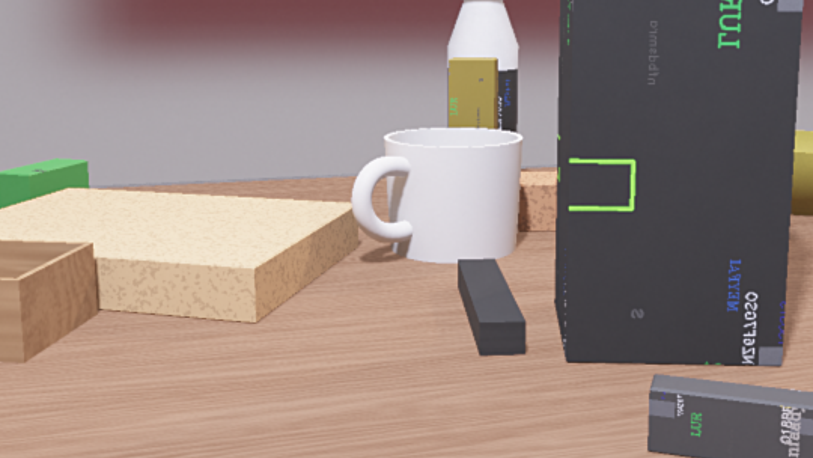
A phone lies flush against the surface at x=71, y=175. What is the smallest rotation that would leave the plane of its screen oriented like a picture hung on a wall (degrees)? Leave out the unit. 0
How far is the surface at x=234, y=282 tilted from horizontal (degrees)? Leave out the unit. 90
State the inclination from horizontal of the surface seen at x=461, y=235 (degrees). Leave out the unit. 87
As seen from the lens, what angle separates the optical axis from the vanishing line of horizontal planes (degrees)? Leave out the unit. 14
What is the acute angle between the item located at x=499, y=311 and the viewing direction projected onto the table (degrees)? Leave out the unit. 2
